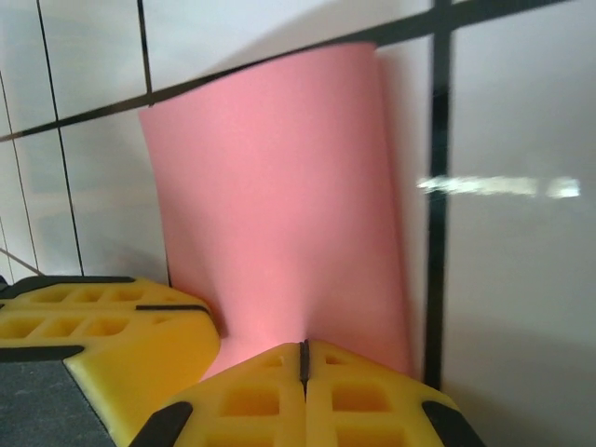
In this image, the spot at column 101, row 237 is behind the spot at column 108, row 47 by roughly 1.6 inches.
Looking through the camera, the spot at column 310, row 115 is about 2.9 inches away.
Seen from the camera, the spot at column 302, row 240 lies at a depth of 3.3 inches.
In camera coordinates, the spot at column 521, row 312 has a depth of 2.4 inches.
